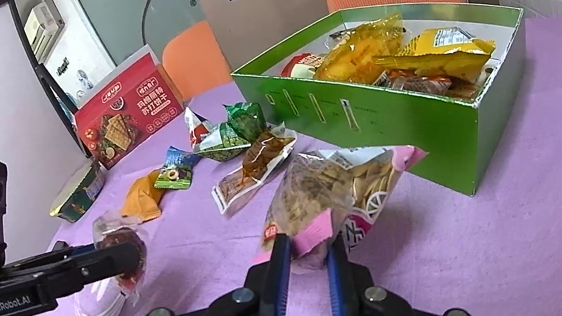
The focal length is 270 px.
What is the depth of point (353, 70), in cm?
20.2
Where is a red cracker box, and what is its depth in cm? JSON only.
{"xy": [138, 99], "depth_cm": 45.6}
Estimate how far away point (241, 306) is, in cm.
7.2
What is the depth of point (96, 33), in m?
1.094
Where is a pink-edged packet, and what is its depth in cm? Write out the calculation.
Location: (335, 191)
Opposite edges: (287, 169), (369, 229)
Span in pixels = sqrt((369 - 287)^2 + (229 - 169)^2) = 102 px
Real span ≈ 5.1 cm
Depth = focal length * real span / span in pixels = 270 * 5.1 / 102 = 13.5 cm
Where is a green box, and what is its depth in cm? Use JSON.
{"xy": [460, 133], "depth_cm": 12.6}
